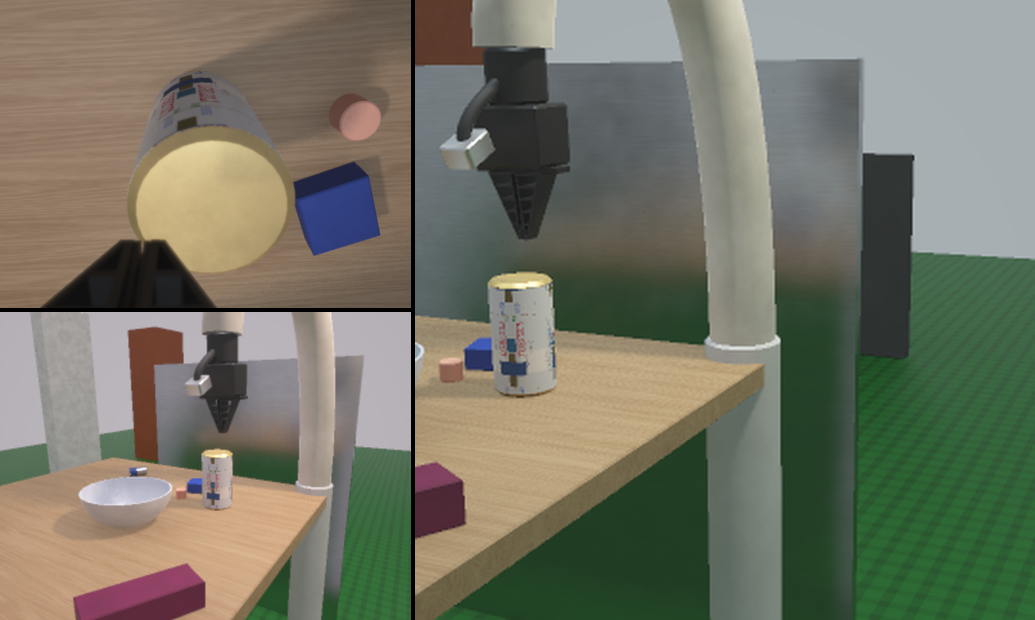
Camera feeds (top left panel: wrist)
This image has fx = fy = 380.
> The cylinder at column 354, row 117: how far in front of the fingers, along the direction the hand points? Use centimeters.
14.4
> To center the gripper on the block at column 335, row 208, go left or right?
right
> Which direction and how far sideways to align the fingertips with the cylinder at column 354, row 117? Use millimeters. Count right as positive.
116
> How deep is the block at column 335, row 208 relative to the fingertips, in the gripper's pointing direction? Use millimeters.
141
